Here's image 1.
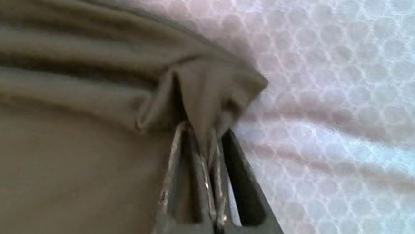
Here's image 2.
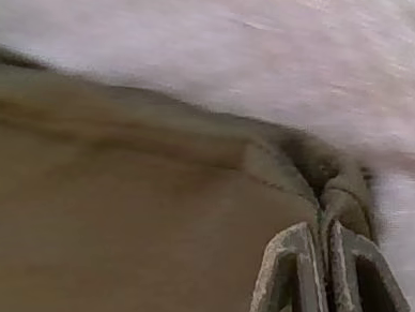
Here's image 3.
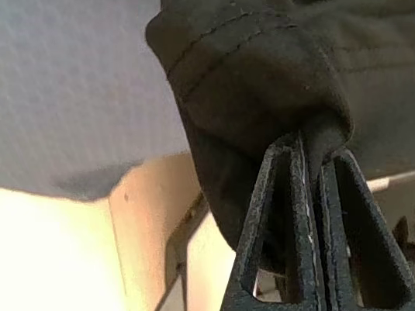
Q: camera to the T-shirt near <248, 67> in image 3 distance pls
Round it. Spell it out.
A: twelve centimetres
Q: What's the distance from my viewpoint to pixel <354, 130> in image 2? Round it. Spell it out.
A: eighteen centimetres
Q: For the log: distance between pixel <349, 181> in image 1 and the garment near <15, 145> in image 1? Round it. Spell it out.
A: fourteen centimetres
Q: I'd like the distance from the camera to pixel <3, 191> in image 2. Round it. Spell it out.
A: twenty centimetres
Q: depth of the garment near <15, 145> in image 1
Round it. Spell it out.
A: thirteen centimetres
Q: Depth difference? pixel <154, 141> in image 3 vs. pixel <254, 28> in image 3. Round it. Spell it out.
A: twelve centimetres
